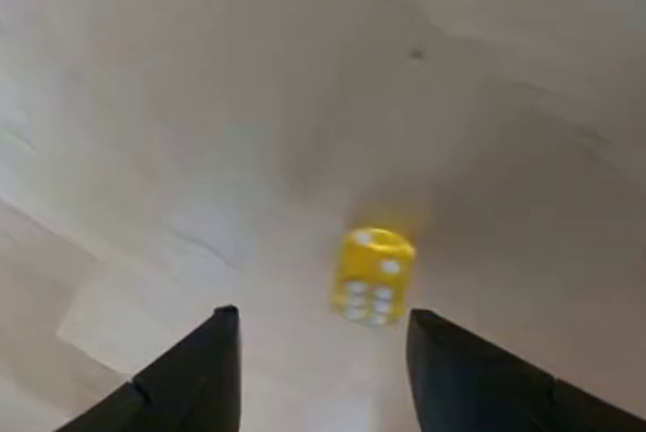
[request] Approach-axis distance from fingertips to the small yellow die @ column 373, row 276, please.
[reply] About 8mm, forward only.
